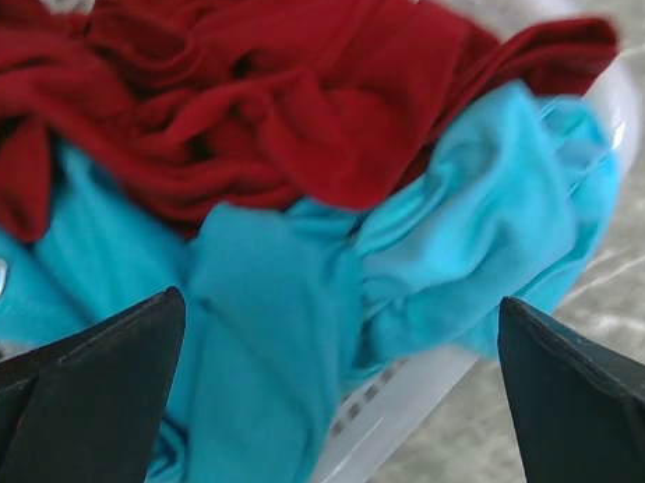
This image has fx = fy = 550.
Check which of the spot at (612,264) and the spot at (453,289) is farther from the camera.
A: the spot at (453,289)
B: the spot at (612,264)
B
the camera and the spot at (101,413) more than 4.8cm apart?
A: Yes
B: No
A
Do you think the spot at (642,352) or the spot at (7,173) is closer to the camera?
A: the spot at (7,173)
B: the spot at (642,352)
A
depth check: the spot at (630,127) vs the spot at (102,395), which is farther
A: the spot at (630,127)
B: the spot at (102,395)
A
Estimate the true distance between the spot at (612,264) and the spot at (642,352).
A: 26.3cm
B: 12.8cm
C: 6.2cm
C
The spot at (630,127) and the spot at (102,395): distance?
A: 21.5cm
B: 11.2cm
A
